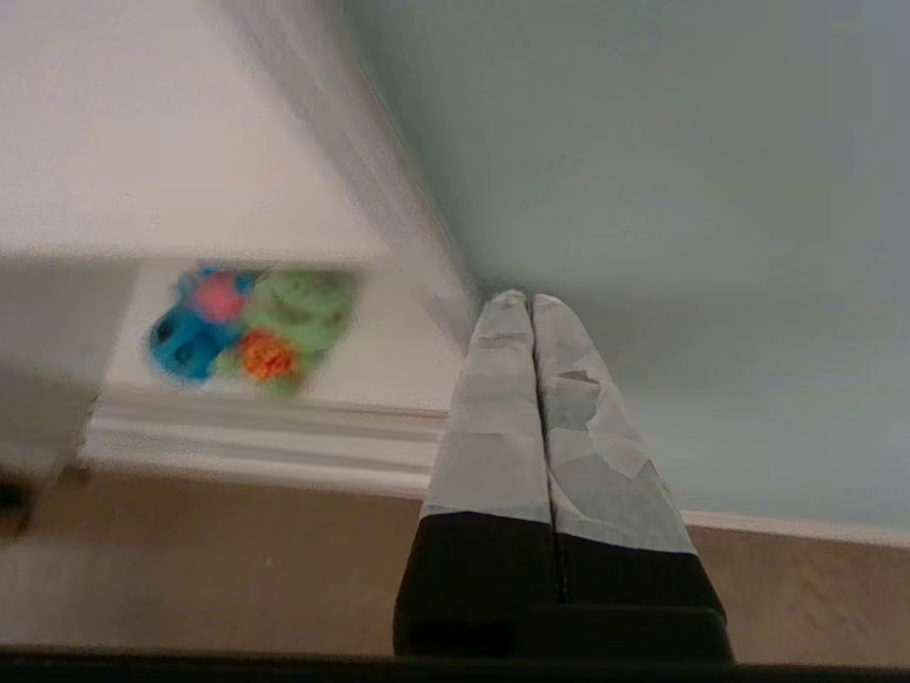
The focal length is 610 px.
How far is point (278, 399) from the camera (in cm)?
88.7
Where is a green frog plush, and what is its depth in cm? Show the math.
Location: (300, 302)
Opposite edges: (245, 303), (333, 344)
Apparent size = sqrt((333 - 245)**2 + (344 - 303)**2) = 97 px
Real size ~ 14.1 cm
Distance = focal length * real size / apparent size = 610 * 14.1 / 97 = 88.7 cm
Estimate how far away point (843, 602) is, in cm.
75.8
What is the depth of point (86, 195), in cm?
41.1
